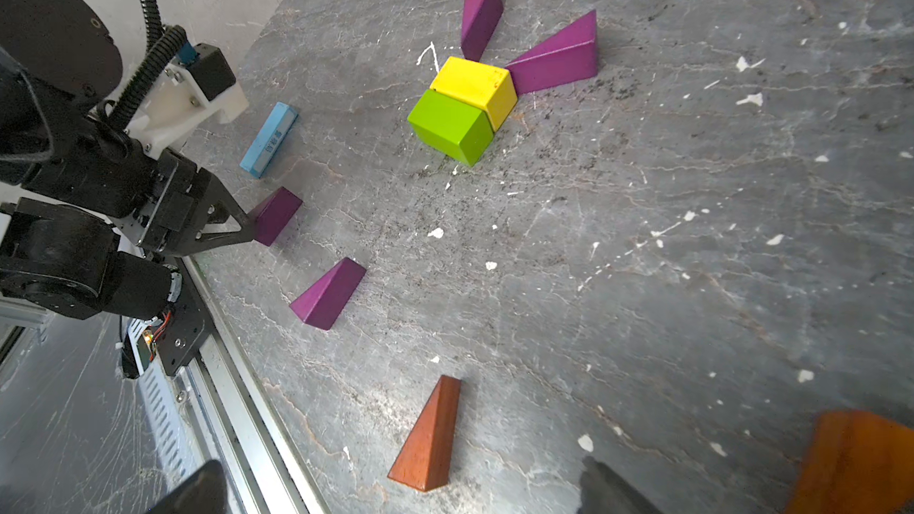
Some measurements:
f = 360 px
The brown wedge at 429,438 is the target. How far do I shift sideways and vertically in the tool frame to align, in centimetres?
right: 1.0 cm and down: 8.0 cm
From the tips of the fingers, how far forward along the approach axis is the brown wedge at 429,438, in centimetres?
7.9 cm
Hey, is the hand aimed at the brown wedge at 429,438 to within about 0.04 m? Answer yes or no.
no
